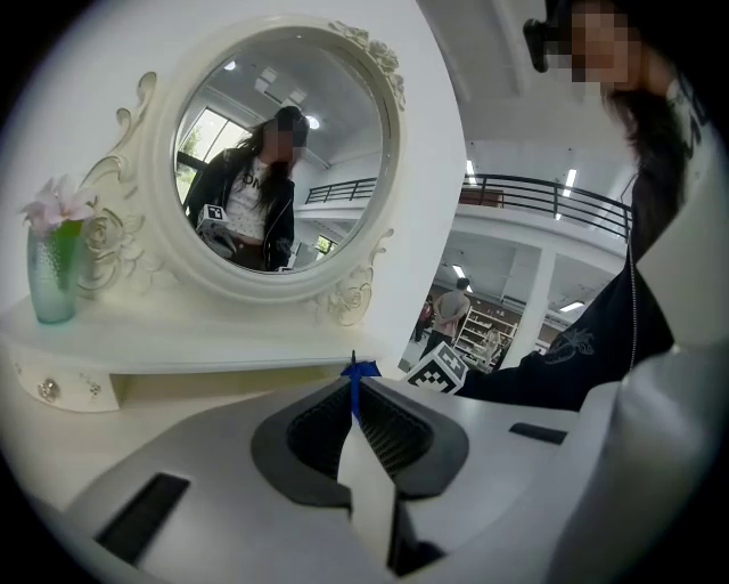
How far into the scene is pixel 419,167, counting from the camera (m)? Approximately 0.489 m.
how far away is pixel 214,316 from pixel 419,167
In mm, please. Approximately 688 mm.
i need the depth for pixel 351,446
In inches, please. Approximately 8.6 in.
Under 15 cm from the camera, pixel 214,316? No.
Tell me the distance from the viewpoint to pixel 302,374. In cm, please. Approximately 35.0 cm.
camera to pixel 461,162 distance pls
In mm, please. Approximately 821 mm.
